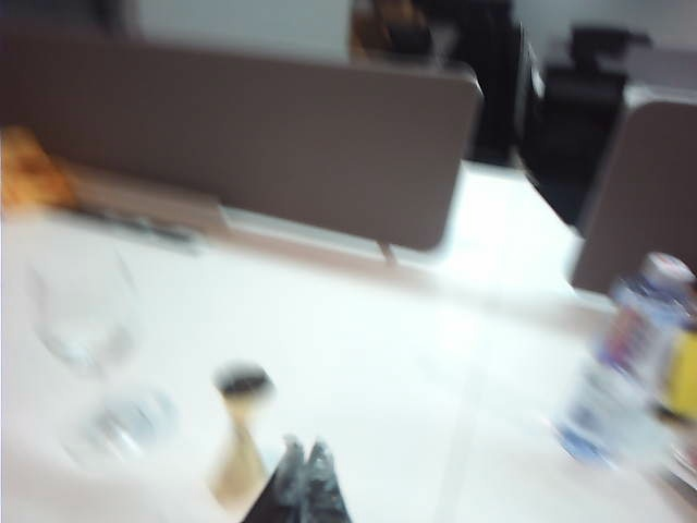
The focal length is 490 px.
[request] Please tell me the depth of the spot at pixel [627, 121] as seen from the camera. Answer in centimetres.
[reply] 68.1 centimetres.
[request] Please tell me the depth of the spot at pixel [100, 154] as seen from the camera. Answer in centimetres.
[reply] 101.0 centimetres.
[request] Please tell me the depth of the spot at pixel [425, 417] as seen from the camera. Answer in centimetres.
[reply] 57.4 centimetres.
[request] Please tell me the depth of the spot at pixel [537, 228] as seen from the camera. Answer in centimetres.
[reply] 116.0 centimetres.
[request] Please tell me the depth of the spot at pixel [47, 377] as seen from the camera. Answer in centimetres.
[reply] 57.2 centimetres.
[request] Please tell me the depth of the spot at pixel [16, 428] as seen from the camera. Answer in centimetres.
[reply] 50.1 centimetres.
